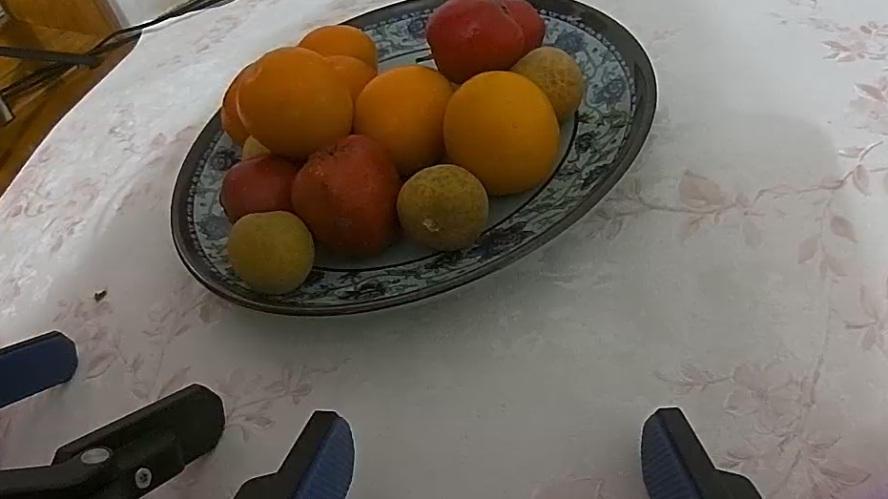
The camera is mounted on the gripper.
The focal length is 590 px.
Moving the small yellow fruit located at (443, 203) over to the blue patterned plate located at (602, 138) requires a horizontal shift in the frame to the right.
In image terms, the vertical direction the small yellow fruit located at (443, 203) must move to reach the red apple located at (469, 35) is up.
The answer for where the blue patterned plate located at (602, 138) is vertically in the image relative to the red apple is down.
